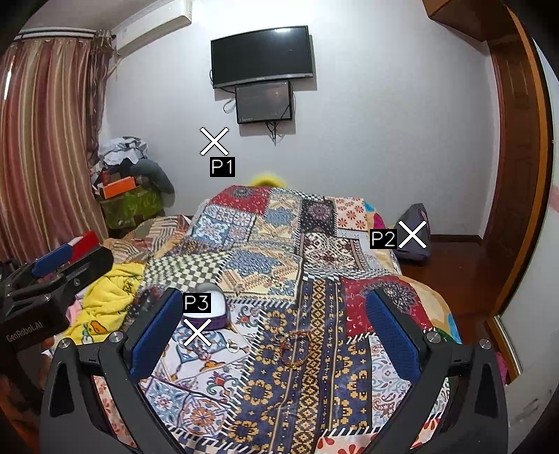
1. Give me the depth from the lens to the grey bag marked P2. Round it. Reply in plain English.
The grey bag marked P2 sits about 4 ft away.
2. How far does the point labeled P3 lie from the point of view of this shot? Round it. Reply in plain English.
The point labeled P3 sits about 1 ft away.
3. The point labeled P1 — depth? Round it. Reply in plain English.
It's roughly 5 ft from the lens.
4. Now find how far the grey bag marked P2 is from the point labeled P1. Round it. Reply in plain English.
They're about 5 ft apart.
